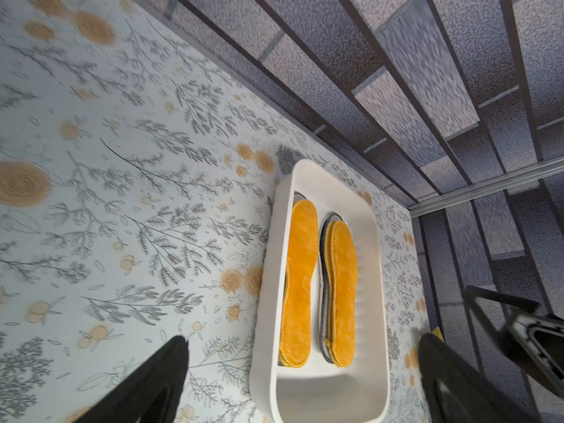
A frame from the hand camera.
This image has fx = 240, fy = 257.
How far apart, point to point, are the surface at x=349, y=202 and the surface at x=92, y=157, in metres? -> 0.404 metres
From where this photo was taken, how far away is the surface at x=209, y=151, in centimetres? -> 36.1 centimetres
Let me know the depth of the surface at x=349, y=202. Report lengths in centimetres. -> 48.2 centimetres
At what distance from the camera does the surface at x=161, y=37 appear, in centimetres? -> 36.2 centimetres
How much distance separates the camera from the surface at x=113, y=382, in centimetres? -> 22.8 centimetres
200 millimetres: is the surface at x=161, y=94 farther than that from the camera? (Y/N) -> Y
